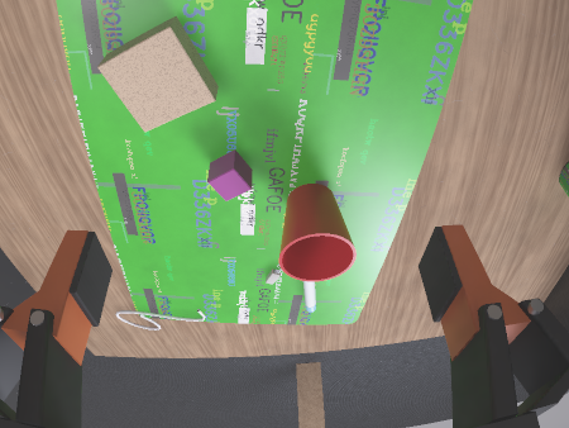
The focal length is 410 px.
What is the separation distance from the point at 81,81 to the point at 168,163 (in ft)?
0.398

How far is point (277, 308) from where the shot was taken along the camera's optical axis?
1.981 ft

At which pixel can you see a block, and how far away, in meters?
(230,175), 0.377 meters

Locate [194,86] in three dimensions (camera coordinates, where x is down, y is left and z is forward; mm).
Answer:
(-102, 72, 313)

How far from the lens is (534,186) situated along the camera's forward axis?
1.476 feet

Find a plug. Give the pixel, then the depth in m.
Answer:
(273,276), 0.532 m

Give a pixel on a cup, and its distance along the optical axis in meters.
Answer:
(316, 252), 0.436 meters

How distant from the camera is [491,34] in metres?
0.312

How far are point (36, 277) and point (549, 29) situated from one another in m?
0.727

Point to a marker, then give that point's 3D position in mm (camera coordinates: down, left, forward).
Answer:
(310,295), at (111, -36, 554)

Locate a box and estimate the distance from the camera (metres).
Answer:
[159, 75], 0.303 metres

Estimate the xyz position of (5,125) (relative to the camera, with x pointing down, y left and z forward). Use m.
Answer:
(-0.088, 0.290, 0.353)

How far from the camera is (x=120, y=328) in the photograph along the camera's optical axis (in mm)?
649

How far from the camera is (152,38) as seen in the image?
28.0cm

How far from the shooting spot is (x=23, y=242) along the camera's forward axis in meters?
0.485

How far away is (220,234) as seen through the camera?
48.1 cm

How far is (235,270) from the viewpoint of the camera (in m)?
0.532
